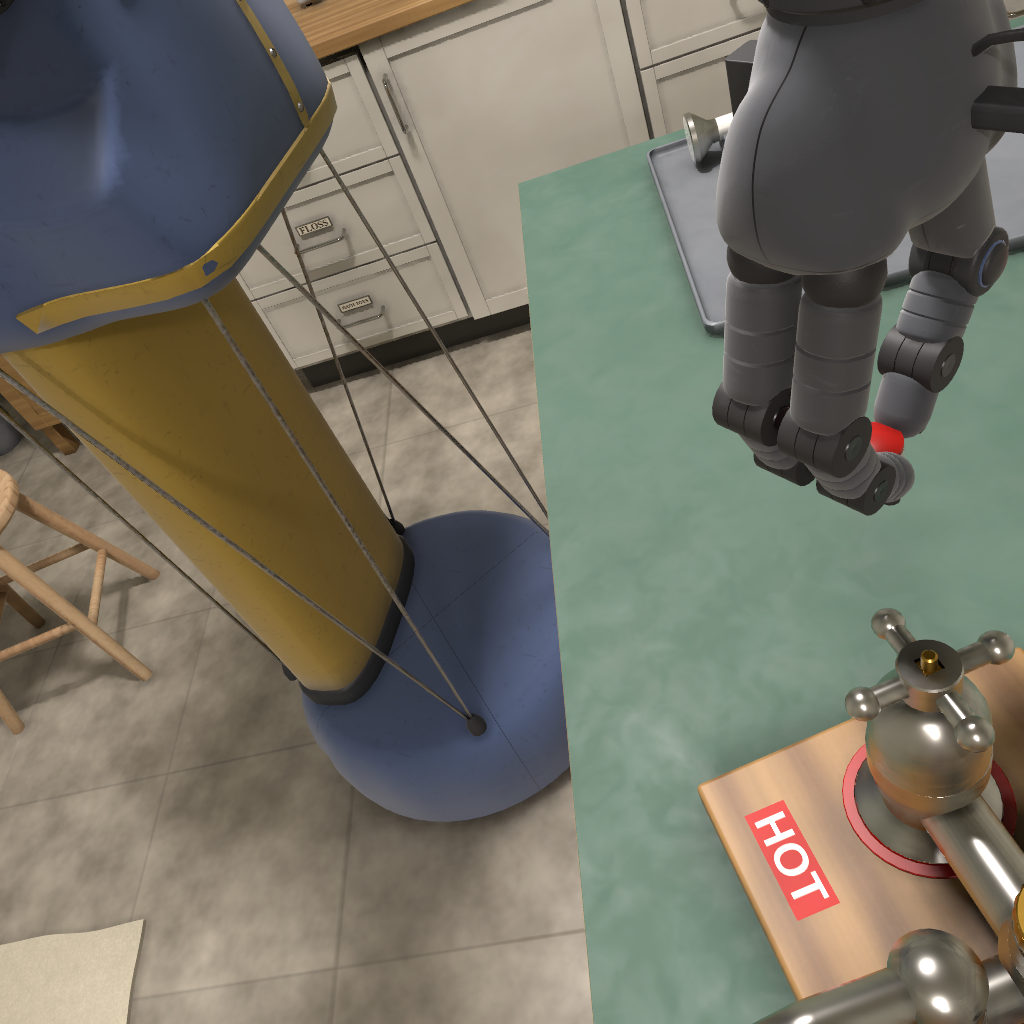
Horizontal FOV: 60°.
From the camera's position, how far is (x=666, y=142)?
102.9cm

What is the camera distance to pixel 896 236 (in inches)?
10.29

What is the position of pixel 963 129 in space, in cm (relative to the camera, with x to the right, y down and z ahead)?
(12.8, -10.8, 25.2)

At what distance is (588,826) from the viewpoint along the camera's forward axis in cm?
51.2

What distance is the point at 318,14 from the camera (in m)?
1.90

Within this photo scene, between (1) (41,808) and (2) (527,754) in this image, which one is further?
(1) (41,808)

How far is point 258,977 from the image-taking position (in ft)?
4.54

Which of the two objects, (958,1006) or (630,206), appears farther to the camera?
(630,206)

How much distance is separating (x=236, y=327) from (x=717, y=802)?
3.036 feet

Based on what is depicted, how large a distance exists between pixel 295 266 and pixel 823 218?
2.03 metres

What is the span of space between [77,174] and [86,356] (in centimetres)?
26.8

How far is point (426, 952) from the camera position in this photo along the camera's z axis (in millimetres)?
1327

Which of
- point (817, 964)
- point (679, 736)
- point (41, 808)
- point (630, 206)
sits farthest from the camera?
point (41, 808)

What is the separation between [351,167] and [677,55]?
0.72 meters

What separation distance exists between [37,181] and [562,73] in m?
1.35

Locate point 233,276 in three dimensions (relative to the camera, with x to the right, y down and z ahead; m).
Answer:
(-0.259, -0.219, 0.830)

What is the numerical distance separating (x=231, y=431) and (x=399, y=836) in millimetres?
738

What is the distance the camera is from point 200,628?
1960 mm

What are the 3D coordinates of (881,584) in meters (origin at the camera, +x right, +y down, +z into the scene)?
(0.231, 0.045, 0.557)

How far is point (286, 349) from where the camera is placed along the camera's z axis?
2.29m

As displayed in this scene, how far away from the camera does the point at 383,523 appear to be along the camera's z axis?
1508 millimetres

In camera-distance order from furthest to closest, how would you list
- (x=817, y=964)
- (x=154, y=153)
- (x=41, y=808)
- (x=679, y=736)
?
1. (x=41, y=808)
2. (x=154, y=153)
3. (x=679, y=736)
4. (x=817, y=964)
